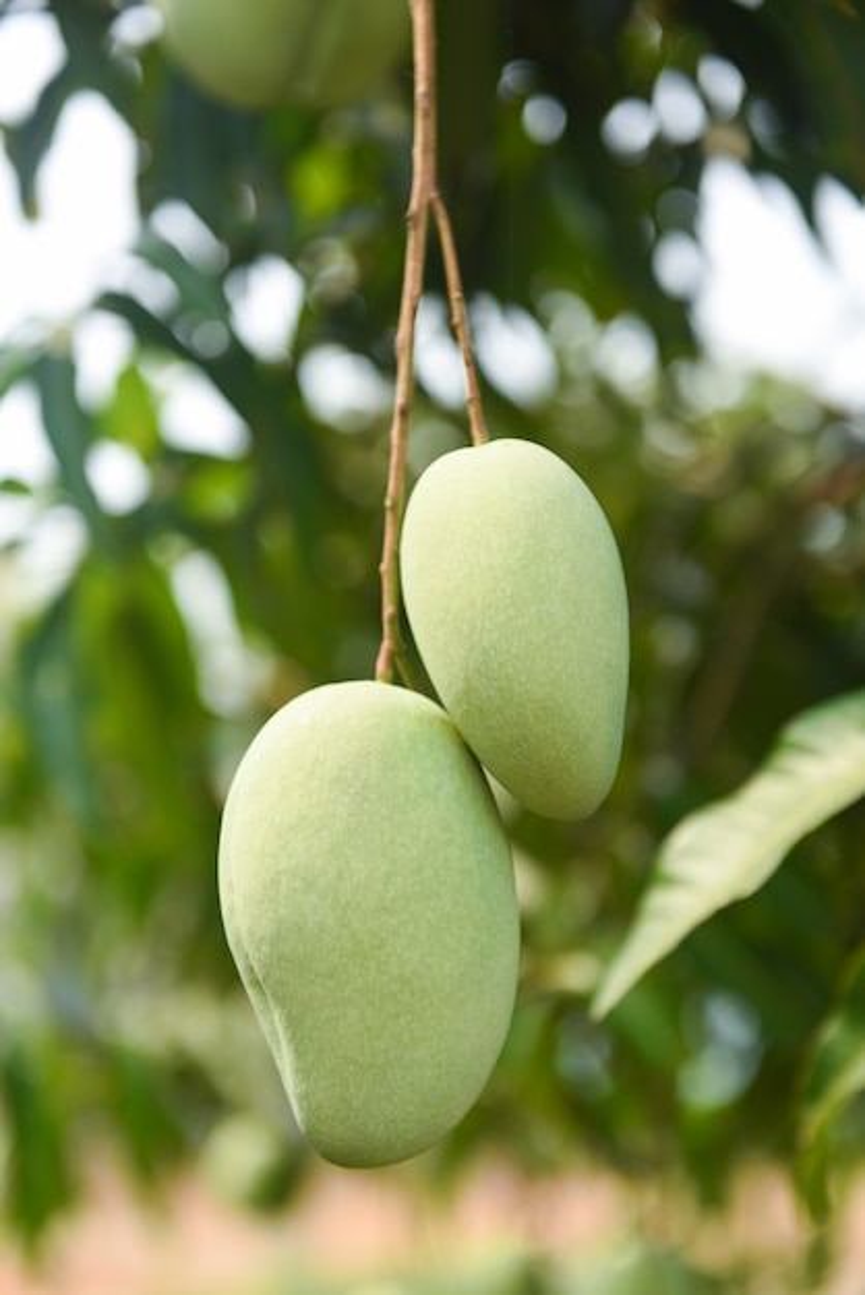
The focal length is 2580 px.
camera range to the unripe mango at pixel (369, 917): 61.4 centimeters
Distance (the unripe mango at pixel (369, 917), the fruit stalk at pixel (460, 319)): 15.6 centimeters
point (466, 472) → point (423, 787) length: 8.4 centimeters
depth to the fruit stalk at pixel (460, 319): 65.7 centimeters
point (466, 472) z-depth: 65.6 centimeters
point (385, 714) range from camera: 64.2 centimeters
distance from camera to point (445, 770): 63.8 centimeters
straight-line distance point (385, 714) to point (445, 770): 2.1 centimeters
